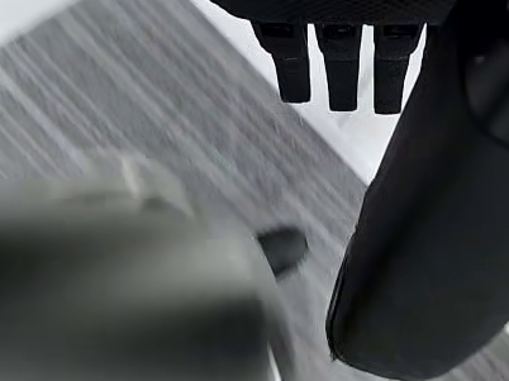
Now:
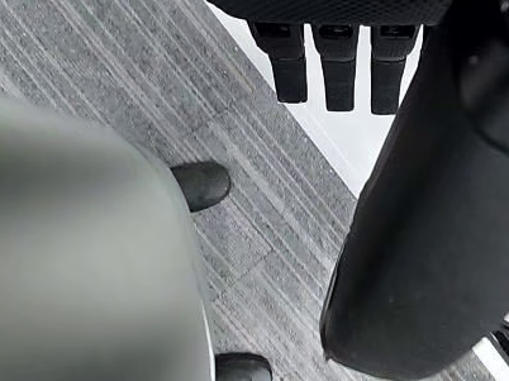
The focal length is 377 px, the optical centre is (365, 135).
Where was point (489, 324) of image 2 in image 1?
on the gripper
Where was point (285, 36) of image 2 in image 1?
on the gripper
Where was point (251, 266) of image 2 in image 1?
hidden
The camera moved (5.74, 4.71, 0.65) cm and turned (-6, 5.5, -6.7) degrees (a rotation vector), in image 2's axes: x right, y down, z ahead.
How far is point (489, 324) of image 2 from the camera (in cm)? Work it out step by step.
Same point in image 1: it moves with the camera, so can't triangulate
Depth ≈ 6.3 cm
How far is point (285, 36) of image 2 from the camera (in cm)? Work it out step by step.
Same point in image 1: it moves with the camera, so can't triangulate
Depth ≈ 11.6 cm
